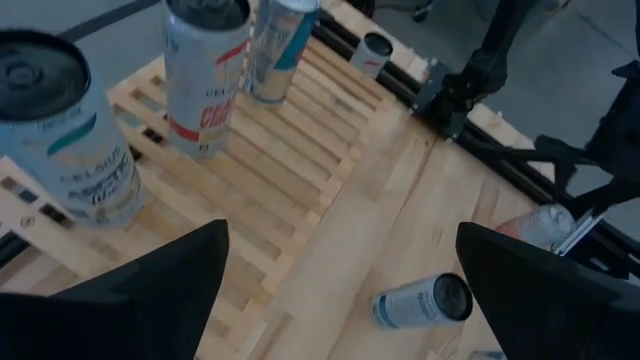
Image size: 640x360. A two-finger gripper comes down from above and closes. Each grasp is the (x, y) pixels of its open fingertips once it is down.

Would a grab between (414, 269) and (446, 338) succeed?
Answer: Yes

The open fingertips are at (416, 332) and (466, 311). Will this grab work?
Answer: Yes

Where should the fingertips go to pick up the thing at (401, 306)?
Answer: [[424, 269], [443, 335]]

